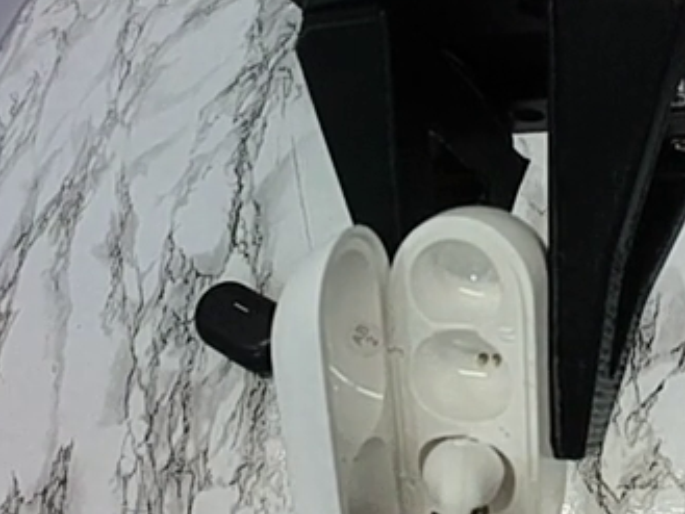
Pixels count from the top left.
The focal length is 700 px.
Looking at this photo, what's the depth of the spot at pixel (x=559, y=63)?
3.8 in
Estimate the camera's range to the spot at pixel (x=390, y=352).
4.4 in
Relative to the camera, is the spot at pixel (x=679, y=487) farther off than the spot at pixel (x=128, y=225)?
No
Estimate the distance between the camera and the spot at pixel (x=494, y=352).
4.2 in
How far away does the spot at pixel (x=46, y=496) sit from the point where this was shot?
16.1 in
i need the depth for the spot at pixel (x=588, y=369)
4.0 in
